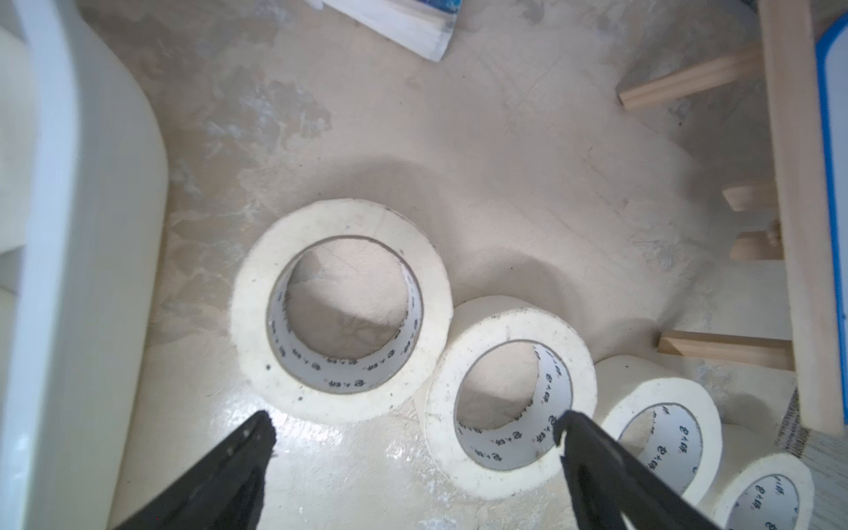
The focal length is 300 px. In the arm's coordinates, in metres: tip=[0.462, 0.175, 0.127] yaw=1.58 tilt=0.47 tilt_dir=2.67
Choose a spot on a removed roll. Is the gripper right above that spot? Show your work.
Removed roll: pixel (637, 387)
Spot straight below the gripper: (384, 333)
Error right in the picture ~ 0.168 m
Error up in the picture ~ -0.034 m
Picture right, in the arm's axes = (cos(yaw), sin(yaw)) = (cos(1.58), sin(1.58)) = (-0.009, 1.000)
Picture up, in the arm's axes = (-sin(yaw), cos(yaw)) = (-1.000, -0.009)
Move = error right * picture right + error up * picture up = 0.168 * (-0.009, 1.000) + (-0.034) * (-1.000, -0.009) = (0.032, 0.168) m
Goal = tip + move = (0.462, 0.175) + (0.032, 0.168) = (0.494, 0.343) m
Length of the move = sqrt(0.032**2 + 0.168**2) = 0.171 m
Lined up (within 0.02 m)? 0.171 >= 0.02, so no
